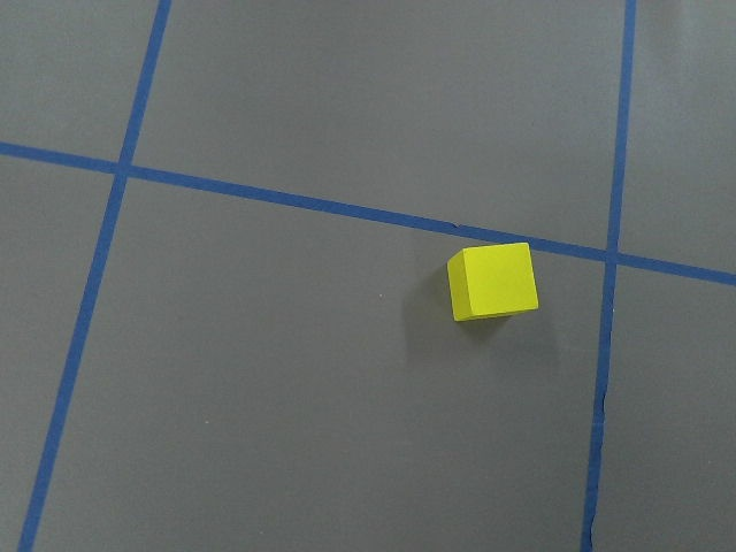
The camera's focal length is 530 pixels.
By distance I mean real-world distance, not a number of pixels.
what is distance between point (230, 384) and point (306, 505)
About 10.5 cm.
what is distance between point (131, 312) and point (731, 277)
About 48.8 cm.
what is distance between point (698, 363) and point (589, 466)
About 12.6 cm.
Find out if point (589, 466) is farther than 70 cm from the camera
No.
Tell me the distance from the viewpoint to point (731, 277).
About 44.9 cm.
